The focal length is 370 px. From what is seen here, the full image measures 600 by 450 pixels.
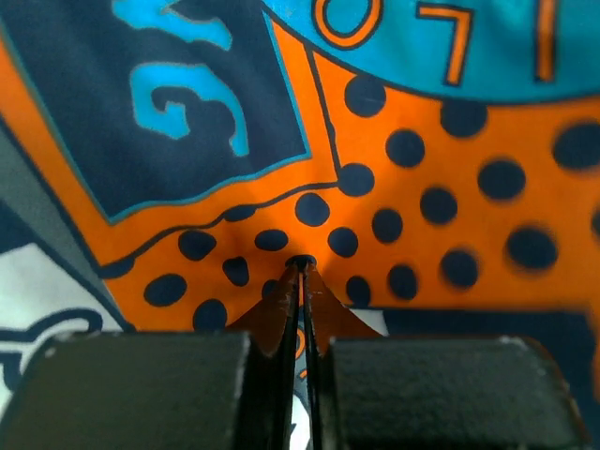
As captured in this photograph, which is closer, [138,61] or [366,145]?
[138,61]

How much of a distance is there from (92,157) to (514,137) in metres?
0.14

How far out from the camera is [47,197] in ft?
0.34

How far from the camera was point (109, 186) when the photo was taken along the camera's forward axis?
0.11m

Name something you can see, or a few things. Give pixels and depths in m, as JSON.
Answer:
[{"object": "orange dotted cloth", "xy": [441, 216], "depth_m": 0.139}]

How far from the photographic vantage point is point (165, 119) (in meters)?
0.12

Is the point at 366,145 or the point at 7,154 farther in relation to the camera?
the point at 366,145

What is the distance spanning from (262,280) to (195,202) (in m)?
0.04

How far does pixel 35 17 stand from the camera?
94mm

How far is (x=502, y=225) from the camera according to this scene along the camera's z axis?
13.8 cm

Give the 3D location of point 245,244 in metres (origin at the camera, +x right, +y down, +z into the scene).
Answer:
(-0.022, 0.008, 0.135)

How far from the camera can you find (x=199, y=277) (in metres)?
0.13

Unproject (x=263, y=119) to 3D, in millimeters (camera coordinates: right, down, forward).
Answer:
(-14, -36, 126)

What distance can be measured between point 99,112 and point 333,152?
0.249 feet

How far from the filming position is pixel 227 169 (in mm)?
126

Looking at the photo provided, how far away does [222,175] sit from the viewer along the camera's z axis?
0.412ft

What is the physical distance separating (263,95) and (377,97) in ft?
0.13
